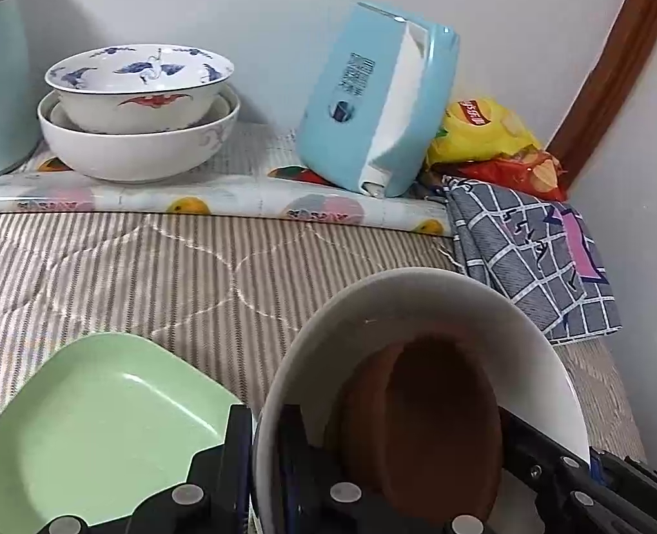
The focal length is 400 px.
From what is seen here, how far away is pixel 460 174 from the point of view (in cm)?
50.0

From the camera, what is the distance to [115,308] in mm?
254

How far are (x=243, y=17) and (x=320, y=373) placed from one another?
43.0cm

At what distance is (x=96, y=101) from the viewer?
253 mm

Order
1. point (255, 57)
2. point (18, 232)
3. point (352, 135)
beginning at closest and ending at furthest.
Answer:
point (18, 232) → point (352, 135) → point (255, 57)

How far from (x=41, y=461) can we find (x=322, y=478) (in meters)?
0.187

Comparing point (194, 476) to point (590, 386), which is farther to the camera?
point (590, 386)

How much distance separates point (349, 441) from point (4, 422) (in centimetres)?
18.8

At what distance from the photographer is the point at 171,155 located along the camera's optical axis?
0.969ft

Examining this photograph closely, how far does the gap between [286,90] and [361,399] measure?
463mm

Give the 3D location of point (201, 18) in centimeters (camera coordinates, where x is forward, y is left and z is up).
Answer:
(37.3, 12.9, 29.0)

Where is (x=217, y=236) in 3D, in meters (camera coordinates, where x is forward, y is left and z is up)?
(0.332, 0.095, 0.027)

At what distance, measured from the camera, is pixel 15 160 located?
0.304 m

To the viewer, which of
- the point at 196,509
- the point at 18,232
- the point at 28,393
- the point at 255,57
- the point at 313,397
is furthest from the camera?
the point at 255,57

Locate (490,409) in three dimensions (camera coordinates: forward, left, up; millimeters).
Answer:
(128, -60, -49)

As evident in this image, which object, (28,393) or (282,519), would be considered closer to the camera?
(282,519)

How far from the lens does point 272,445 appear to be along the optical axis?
3.30 inches

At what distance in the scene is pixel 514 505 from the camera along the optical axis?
0.123m

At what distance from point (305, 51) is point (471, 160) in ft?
0.816

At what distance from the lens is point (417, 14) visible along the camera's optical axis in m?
0.431

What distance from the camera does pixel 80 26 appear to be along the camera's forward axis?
0.324m

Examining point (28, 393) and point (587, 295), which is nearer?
point (28, 393)

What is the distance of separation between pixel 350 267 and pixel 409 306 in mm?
228
